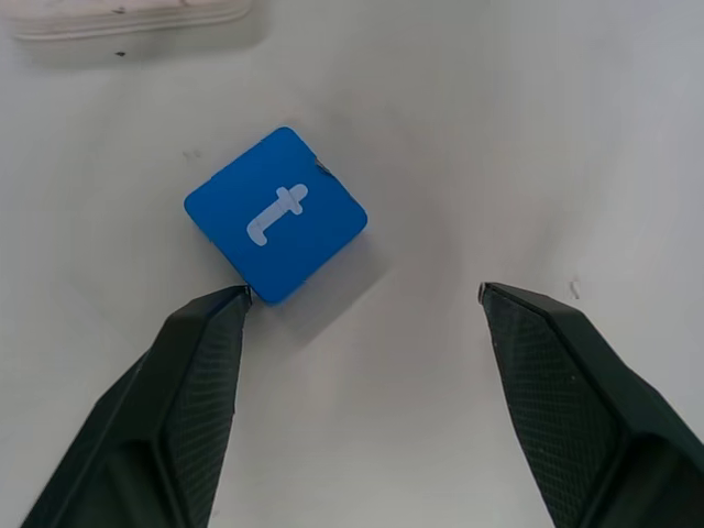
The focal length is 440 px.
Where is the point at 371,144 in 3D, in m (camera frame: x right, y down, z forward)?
(0.007, -0.034, 0.122)

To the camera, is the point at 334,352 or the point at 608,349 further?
the point at 334,352

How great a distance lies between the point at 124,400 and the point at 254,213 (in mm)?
51

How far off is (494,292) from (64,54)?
0.126m

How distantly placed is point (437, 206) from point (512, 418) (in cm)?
5.9

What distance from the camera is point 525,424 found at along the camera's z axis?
0.080 metres

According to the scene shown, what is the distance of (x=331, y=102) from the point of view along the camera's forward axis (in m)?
0.123

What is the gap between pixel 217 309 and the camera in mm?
81

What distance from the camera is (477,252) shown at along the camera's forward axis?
0.121 meters

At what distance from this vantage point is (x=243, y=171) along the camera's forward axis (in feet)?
0.334

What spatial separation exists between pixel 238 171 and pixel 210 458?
0.062 m

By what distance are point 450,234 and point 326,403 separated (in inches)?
2.21

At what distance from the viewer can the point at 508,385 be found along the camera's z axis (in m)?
0.089

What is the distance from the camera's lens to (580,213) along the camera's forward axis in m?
0.127

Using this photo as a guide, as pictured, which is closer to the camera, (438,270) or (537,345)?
(537,345)

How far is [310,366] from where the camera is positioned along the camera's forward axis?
0.358ft

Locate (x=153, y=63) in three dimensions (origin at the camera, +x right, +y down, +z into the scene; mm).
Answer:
(-52, -55, 117)

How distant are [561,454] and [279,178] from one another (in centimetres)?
7.9

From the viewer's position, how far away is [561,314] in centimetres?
7.4

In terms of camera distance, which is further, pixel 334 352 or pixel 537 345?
pixel 334 352

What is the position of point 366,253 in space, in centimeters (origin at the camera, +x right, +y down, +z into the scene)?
(0.6, -0.3, 11.7)
